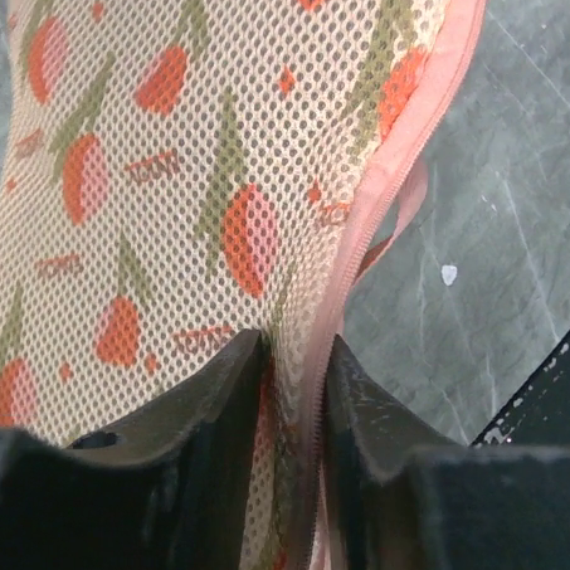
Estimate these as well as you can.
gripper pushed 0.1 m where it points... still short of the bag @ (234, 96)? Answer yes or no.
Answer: no
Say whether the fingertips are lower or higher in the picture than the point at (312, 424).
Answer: higher
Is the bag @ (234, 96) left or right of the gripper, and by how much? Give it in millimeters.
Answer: 15 left
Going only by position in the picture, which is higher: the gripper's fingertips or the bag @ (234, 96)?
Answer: the bag @ (234, 96)
